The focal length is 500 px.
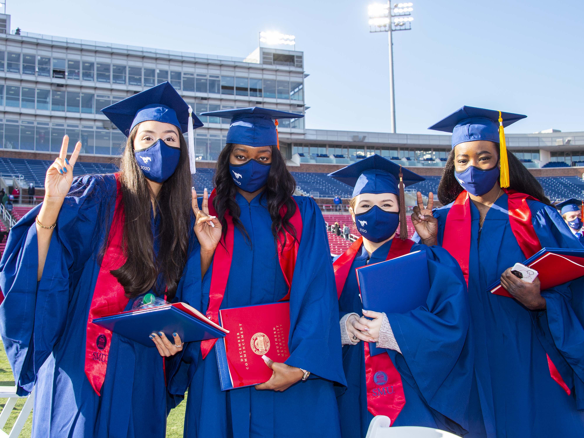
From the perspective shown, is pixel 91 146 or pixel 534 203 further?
pixel 91 146

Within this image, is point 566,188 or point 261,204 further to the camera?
point 566,188

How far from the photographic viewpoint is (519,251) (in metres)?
2.65

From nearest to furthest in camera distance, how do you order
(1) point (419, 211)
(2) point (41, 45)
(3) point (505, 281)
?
(3) point (505, 281) < (1) point (419, 211) < (2) point (41, 45)

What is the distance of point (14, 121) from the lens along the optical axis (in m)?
30.5

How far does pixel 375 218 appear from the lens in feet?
9.08

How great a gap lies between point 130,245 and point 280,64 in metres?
36.3

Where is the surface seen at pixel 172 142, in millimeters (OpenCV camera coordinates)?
(-600, -381, 2524)

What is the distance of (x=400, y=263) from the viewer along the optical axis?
2.31 m

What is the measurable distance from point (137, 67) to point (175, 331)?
3441 cm

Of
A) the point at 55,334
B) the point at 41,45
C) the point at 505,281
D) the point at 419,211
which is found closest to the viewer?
the point at 55,334

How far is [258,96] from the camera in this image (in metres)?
36.0

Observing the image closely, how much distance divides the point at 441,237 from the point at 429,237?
0.07 meters

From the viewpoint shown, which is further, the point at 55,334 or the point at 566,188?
the point at 566,188

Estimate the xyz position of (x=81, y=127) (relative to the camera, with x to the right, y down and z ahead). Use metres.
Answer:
(-13.30, -5.75, 31.88)

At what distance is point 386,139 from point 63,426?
38.6 metres

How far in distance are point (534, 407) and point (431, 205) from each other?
118cm

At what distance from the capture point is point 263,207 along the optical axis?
2601 mm

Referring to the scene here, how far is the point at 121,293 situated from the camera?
2.21 meters

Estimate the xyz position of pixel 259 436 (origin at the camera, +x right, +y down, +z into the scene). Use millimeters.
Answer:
(-141, 949, 2191)

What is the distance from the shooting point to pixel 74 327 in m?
2.14

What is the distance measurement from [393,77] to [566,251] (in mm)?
37994

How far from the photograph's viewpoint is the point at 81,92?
3207cm
